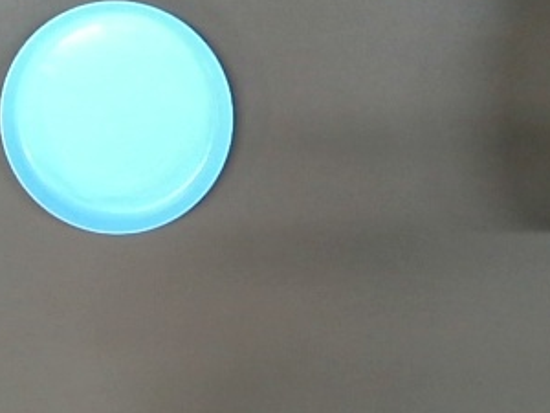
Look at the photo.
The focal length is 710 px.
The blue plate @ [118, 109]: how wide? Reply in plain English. That'd be about 18.5 centimeters.
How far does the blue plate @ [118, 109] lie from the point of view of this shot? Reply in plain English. Somewhere near 57.9 centimeters.
